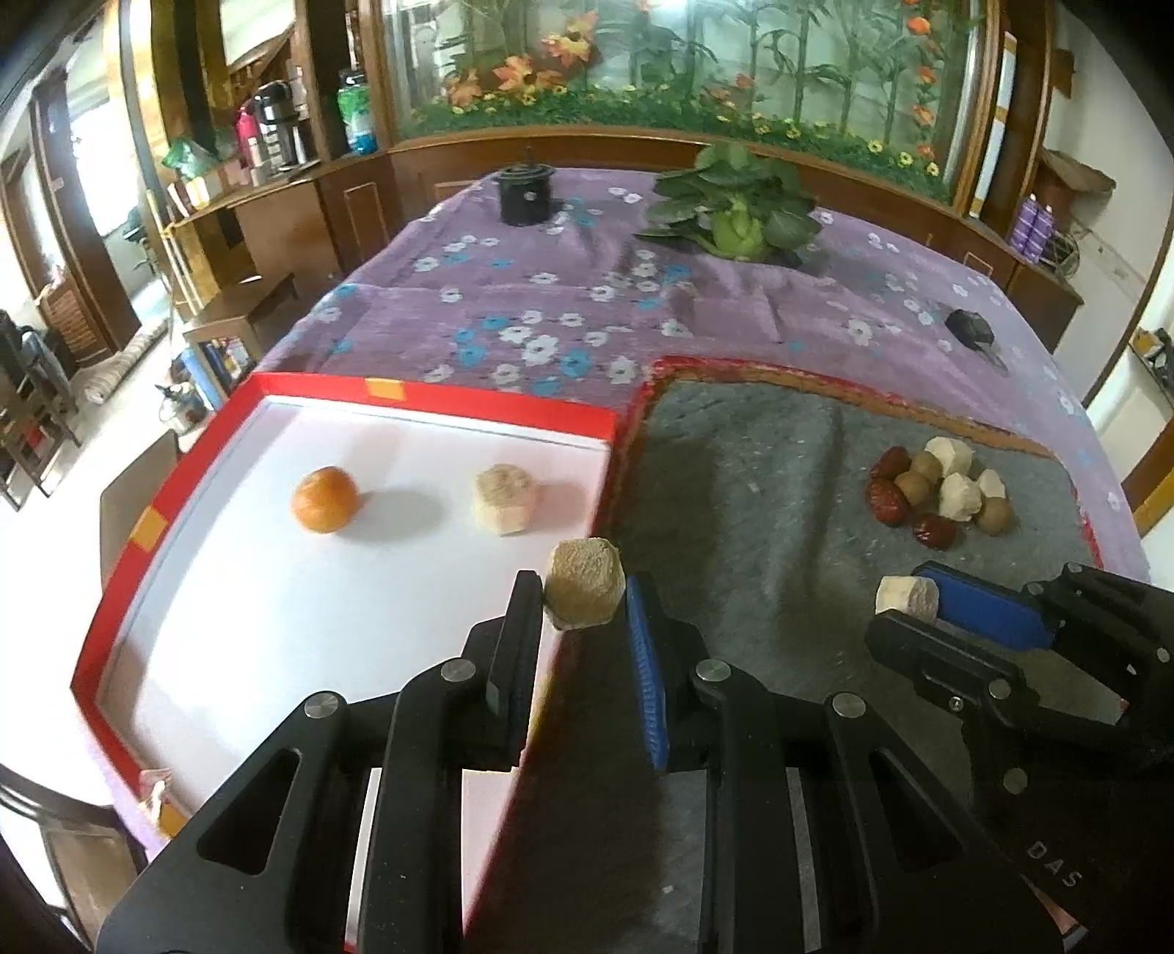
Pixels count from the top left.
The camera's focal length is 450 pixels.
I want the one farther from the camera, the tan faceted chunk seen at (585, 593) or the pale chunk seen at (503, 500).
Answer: pale chunk
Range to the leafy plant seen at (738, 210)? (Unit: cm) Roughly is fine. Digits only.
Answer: 34
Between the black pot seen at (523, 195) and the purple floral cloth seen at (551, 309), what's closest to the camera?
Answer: purple floral cloth
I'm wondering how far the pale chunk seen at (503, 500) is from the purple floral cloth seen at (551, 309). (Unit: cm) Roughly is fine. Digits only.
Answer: 19
